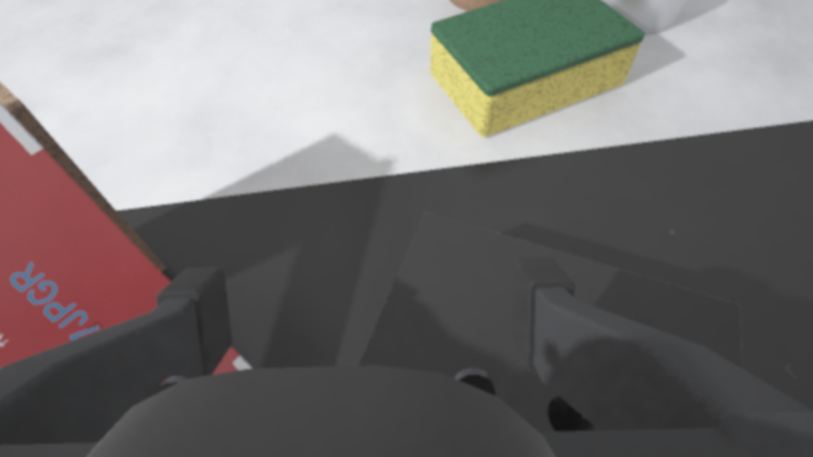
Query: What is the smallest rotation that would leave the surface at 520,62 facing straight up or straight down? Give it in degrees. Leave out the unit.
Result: 0
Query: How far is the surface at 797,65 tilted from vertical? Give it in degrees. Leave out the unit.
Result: 90
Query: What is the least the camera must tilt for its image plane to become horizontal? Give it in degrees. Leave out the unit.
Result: 33
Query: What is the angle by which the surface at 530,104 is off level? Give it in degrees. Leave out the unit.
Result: 90
